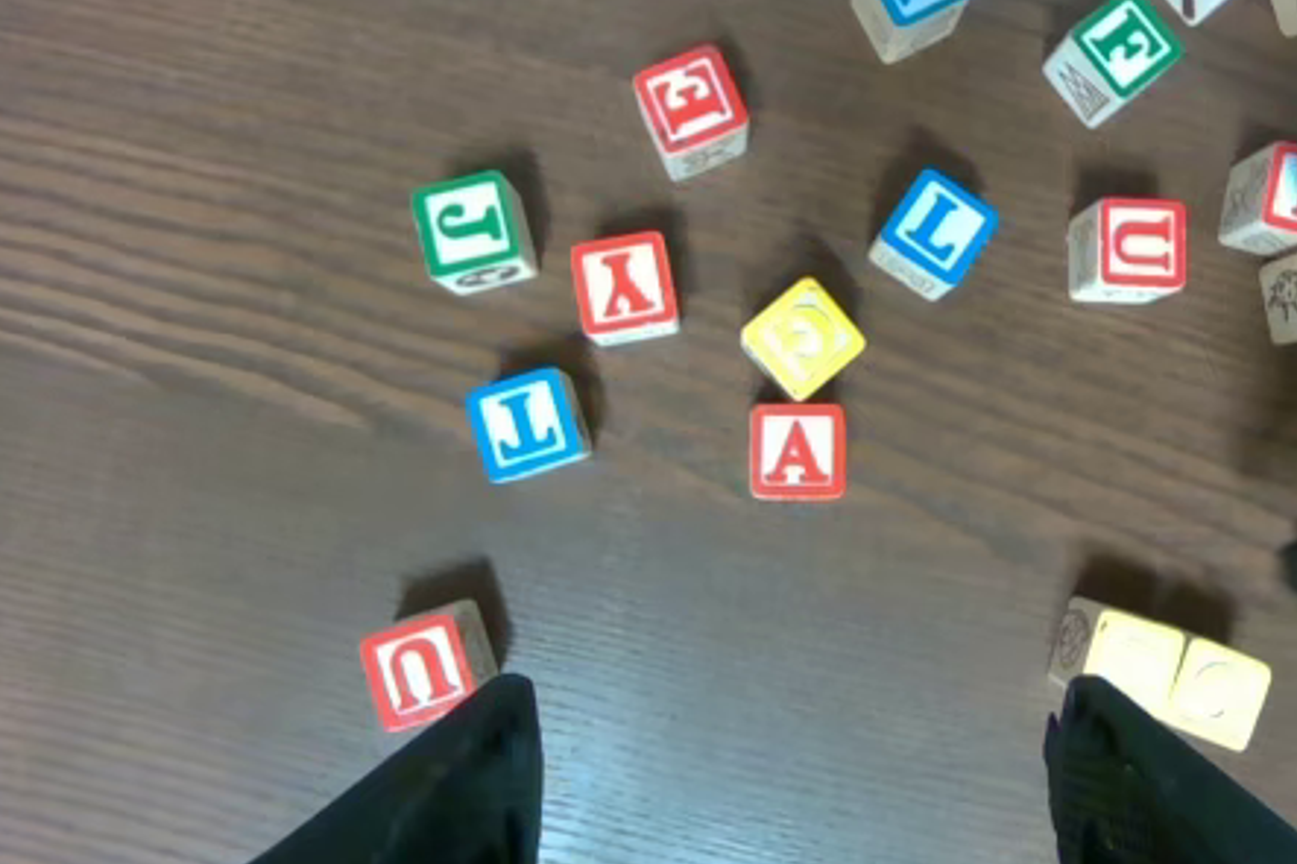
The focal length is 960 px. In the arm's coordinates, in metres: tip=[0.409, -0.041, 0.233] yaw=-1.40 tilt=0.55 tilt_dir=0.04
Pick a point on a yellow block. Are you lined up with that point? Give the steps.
Yellow block: at (803, 338)
Going straight down, the gripper lands at: (724, 552)
Error right in the image ~ 0.022 m
Error up in the image ~ 0.071 m
Image right, in the arm's axes = (cos(yaw), sin(yaw)) = (cos(-1.40), sin(-1.40)) = (0.170, -0.985)
Image up, in the arm's axes = (-sin(yaw), cos(yaw)) = (0.985, 0.170)
Move = error right * image right + error up * image up = 0.022 * (0.170, -0.985) + 0.071 * (0.985, 0.170) = (0.074, -0.010) m
Target = tip + move = (0.409, -0.041) + (0.074, -0.010) = (0.483, -0.051) m
Length of the move = sqrt(0.074**2 + (-0.010)**2) = 0.075 m
Lined up (within 0.02 m)? 0.075 >= 0.02, so no
